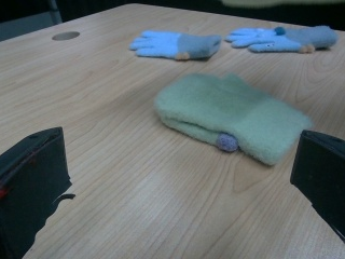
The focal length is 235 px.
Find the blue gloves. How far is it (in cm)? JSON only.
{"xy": [177, 44], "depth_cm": 32.4}
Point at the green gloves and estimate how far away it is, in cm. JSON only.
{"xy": [230, 116], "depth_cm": 17.8}
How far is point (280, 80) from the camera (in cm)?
25.4
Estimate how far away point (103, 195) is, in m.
0.15
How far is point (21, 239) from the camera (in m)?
0.07
